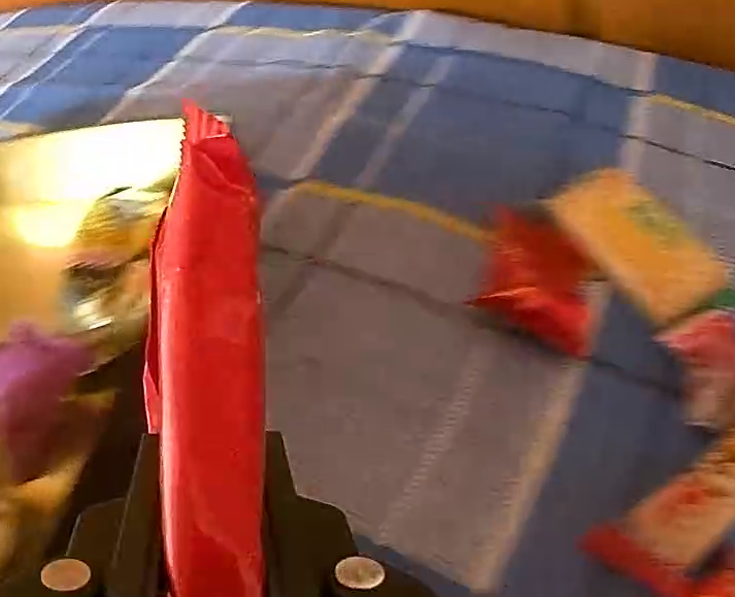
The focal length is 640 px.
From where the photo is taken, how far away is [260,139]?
369mm

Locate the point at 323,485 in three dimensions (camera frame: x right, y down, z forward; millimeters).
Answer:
(-15, 69, 228)

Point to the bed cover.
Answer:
(430, 408)

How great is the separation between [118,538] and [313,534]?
2.8 cm

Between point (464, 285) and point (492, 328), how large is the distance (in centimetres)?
2.6

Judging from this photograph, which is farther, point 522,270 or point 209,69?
point 209,69

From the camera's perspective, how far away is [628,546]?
7.45 inches

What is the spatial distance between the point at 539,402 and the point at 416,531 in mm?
71

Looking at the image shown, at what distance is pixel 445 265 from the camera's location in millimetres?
292

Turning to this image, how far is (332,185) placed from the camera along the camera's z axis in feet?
1.096

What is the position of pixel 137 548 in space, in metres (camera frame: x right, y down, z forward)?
(-0.030, 0.035, 0.078)

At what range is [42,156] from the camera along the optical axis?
1.108 feet

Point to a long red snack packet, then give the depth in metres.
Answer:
(208, 388), 0.085 metres

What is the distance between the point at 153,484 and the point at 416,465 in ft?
0.503

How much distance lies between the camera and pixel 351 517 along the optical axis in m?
0.219

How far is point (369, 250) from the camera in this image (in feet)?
0.987

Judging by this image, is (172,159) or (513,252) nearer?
(513,252)

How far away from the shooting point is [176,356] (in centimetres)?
8.5

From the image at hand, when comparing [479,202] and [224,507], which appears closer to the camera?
[224,507]
